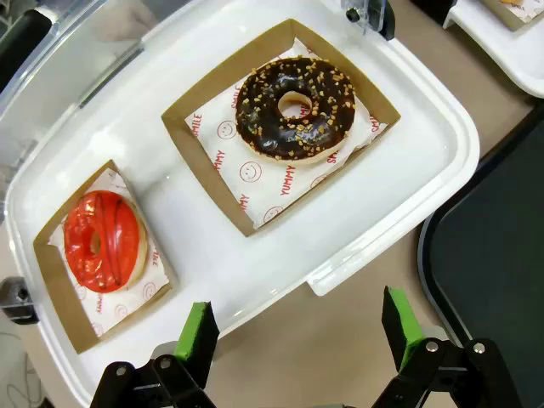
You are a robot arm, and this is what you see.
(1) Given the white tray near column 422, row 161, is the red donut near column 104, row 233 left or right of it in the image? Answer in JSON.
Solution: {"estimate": "left"}
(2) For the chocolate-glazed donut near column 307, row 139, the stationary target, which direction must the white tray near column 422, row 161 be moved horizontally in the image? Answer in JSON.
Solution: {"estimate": "left"}
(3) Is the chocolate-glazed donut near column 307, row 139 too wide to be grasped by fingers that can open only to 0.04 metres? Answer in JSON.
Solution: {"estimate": true}
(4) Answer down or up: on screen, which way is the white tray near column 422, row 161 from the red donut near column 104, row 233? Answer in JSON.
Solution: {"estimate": "up"}
